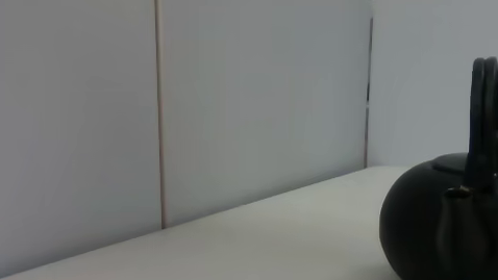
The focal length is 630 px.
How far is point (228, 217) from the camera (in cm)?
63.8
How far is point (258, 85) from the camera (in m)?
0.683
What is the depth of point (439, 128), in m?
0.823
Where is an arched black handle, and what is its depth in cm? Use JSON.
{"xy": [489, 157], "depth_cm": 36.8}
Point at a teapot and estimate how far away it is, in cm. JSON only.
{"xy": [458, 226], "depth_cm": 33.3}
